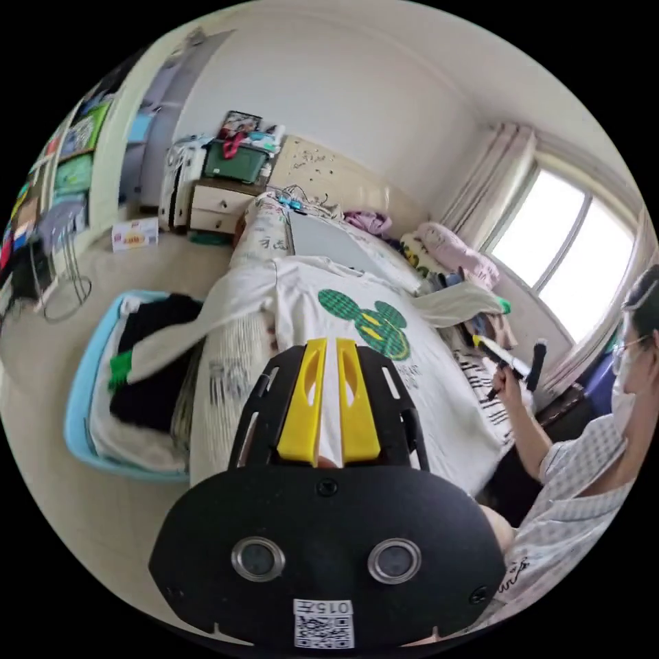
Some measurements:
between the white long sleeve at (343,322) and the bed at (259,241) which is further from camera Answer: bed
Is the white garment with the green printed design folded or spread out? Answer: The garment is spread out flat with its sleeves extended.
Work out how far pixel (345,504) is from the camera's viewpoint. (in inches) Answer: 1.6
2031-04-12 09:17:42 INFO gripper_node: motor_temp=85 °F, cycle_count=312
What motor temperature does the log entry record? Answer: 85 °F
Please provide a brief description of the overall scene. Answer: The photo shows a bedroom viewed through a fisheye lens, with a black and yellow gripper in the foreground. A printed garment is laid out in front of the gripper, and a person holding a similar black and yellow device is at the right. A bright window, a nightstand with items piled on it, and shelving are also visible around the room.
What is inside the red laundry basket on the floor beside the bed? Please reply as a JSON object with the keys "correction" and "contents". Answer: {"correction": "The basket is light blue, not red.", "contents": "black and white fabric items"}
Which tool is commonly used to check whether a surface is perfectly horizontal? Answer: A spirit level
